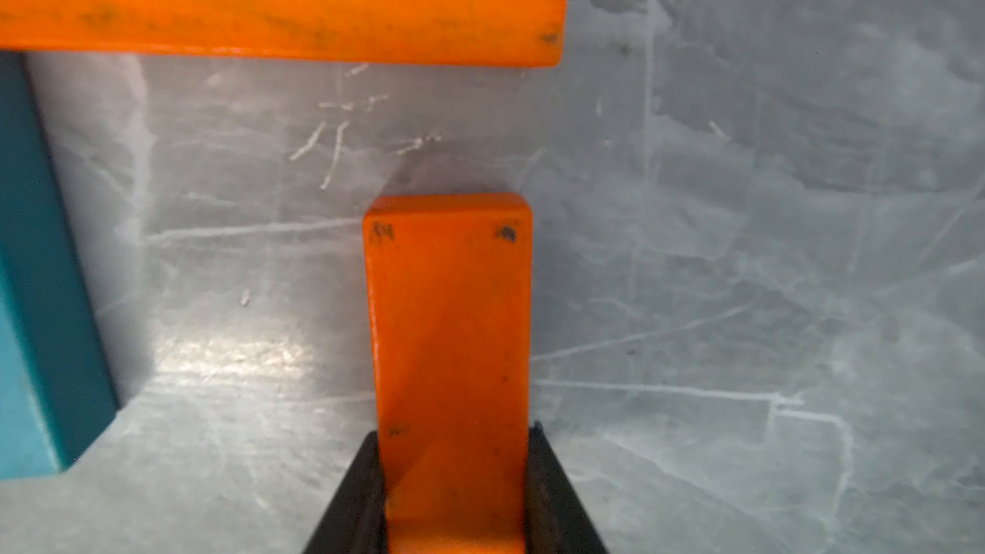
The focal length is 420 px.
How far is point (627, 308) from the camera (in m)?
0.10
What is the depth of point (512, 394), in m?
0.08
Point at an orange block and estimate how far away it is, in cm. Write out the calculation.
Position in the image: (448, 249)
Edges: (377, 395), (527, 395)
Size in pixels = 527 − 377 = 150 px
Physical size ≈ 2.8 cm
Distance = focal length × physical size ÷ size in pixels = 420 × 2.8 ÷ 150 = 7.8 cm
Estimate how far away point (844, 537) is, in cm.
12.4
